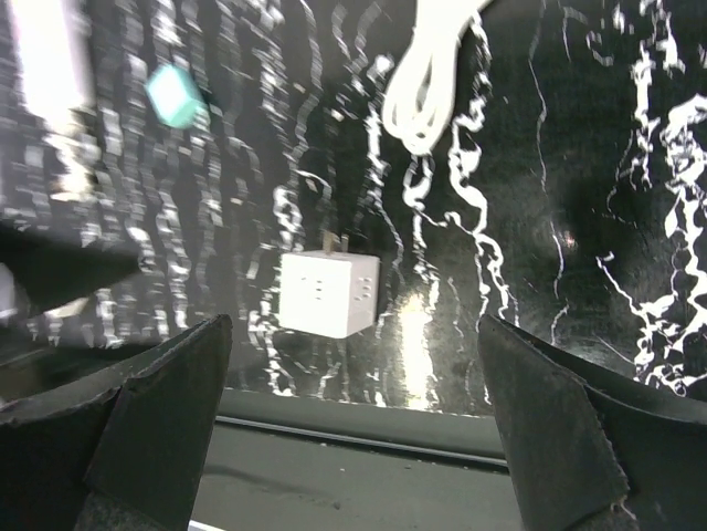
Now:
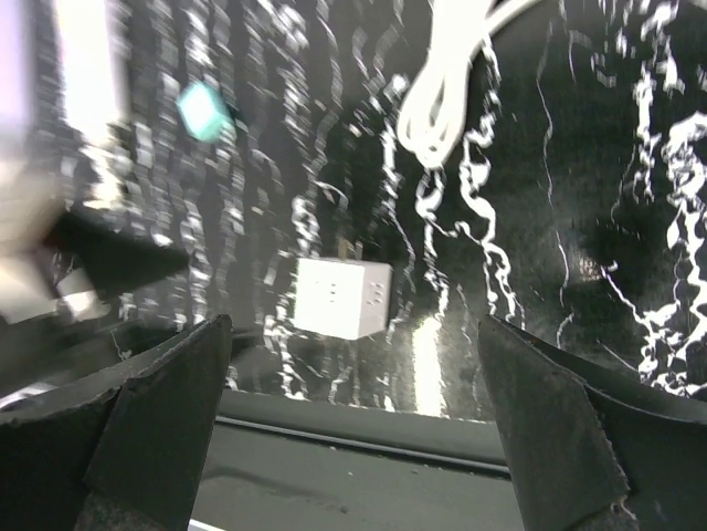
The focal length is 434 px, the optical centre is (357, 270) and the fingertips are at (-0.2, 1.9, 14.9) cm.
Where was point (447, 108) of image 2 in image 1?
[435, 92]
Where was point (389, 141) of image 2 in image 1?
[374, 126]
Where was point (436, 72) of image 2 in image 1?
[423, 52]
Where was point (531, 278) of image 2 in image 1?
[525, 269]
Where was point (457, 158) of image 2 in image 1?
[446, 145]
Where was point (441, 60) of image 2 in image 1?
[427, 38]
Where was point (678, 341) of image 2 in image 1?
[675, 332]
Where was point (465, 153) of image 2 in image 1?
[454, 139]
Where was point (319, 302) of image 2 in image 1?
[306, 299]
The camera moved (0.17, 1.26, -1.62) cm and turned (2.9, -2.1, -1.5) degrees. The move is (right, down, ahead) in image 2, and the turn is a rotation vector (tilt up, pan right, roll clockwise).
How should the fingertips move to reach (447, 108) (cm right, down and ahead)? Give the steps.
In image 1: (435, 92)
Lens distortion: small, but there's too little parallax to triangulate reliably
Depth by eye: about 32.7 cm
Right of the camera = (x - centre x) * depth / focal length = (447 - 357) * 32.7 / 434 = 6.8 cm
Down from the camera = (y - centre y) * depth / focal length = (108 - 270) * 32.7 / 434 = -12.2 cm
From the fingertips = (right, down, depth) - fingertips = (6.8, -12.2, 32.7) - (-0.2, 1.9, 14.9) = (7.0, -14.1, 17.8) cm
Between the fingers? no
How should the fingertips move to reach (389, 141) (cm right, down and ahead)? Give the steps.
In image 1: (374, 126)
Lens distortion: small
Corrected for the turn = (374, 126) rotated by (-2.9, 2.1, 1.5) degrees = (393, 150)
Parallax in y = 150 - 141 = 9 px, too small to triangulate
Depth by eye: about 38.1 cm
Right of the camera = (x - centre x) * depth / focal length = (389 - 357) * 38.1 / 434 = 2.8 cm
Down from the camera = (y - centre y) * depth / focal length = (141 - 270) * 38.1 / 434 = -11.3 cm
From the fingertips = (right, down, depth) - fingertips = (2.8, -11.3, 38.1) - (-0.2, 1.9, 14.9) = (3.0, -13.2, 23.2) cm
Between the fingers? no
